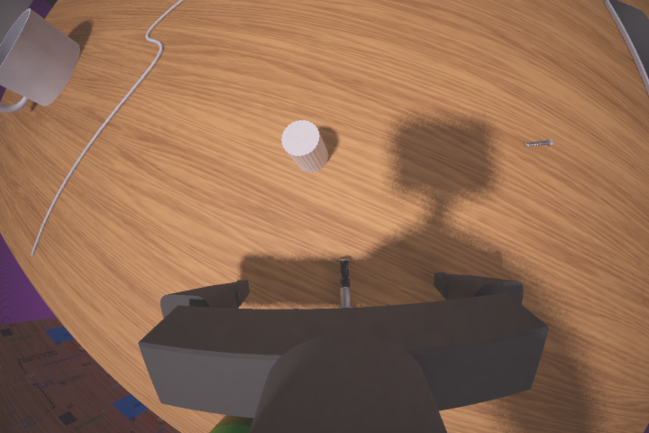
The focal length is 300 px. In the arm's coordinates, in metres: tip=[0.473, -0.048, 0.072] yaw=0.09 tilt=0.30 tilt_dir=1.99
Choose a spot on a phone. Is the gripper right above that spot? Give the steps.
Phone: pixel (644, 74)
Spot straight below the gripper: (341, 284)
Gap right in the image ≈ 0.289 m
Gap up in the image ≈ 0.153 m
Image right, in the arm's axes = (cos(yaw), sin(yaw)) = (cos(0.09), sin(0.09)) = (0.996, 0.090)
Image up, in the arm's axes = (-sin(yaw), cos(yaw)) = (-0.090, 0.996)
Move = gap right × image right + gap up × image up = 0.289 × (0.996, 0.090) + 0.153 × (-0.090, 0.996) = (0.274, 0.178) m
New position = tip + move = (0.473, -0.048) + (0.274, 0.178) = (0.747, 0.130) m
Length of the move = √(0.274² + 0.178²) = 0.327 m
Lined up (within 0.02 m)? 0.327 ≥ 0.02, so no
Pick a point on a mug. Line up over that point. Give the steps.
Mug: pixel (41, 68)
Spot straight below the gripper: (341, 284)
Gap right in the image ≈ -0.309 m
Gap up in the image ≈ 0.212 m
Image right, in the arm's axes = (cos(yaw), sin(yaw)) = (cos(0.09), sin(0.09)) = (0.996, 0.090)
Image up, in the arm's axes = (-sin(yaw), cos(yaw)) = (-0.090, 0.996)
Move = gap right × image right + gap up × image up = -0.309 × (0.996, 0.090) + 0.212 × (-0.090, 0.996) = (-0.327, 0.183) m
New position = tip + move = (0.473, -0.048) + (-0.327, 0.183) = (0.146, 0.135) m
Length of the move = √((-0.327)² + 0.183²) = 0.375 m
Lined up before the move (within 0.02 m)? 0.375 ≥ 0.02, so no
